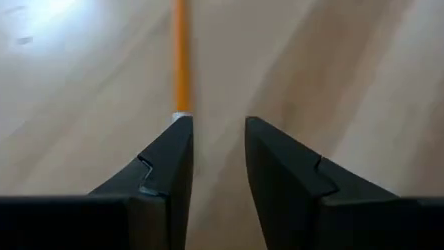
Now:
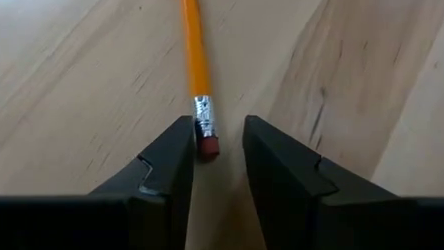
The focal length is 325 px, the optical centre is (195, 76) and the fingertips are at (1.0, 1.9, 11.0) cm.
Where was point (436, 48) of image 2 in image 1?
[376, 79]
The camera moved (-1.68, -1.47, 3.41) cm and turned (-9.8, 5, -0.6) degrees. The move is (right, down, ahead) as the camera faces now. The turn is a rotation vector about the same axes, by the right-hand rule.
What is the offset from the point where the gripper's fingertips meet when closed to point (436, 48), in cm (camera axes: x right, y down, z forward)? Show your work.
Match in image 1: (376, 79)
Lens distortion: small
With the camera's turn undone = (376, 79) rotated by (9.8, -5, 0.6) degrees = (343, 26)
Shift in x = 343 − 436 = -93 px
Pixels from centre = 343 − 195 = 148 px
Depth = (focal length × move right − pixels from centre × move ahead) / shift = (325 × (-1.68) − 148 × 3.41) / (-93) = (-546 − 504.68) / (-93) = -1050.68 / (-93) = 11.3 cm
Right of the camera = (x − centre x) × depth / focal length = (436 − 195) × 11.3 / 325 = 8.4 cm
Down from the camera = (y − centre y) × depth / focal length = (48 − 76) × 11.3 / 325 = -1.0 cm
From the fingertips = (right, down, depth) − fingertips = (8.4, -1.0, 11.3) − (1.0, 1.9, 11.0) = (7.4, -2.9, 0.3) cm
Between the fingers? no
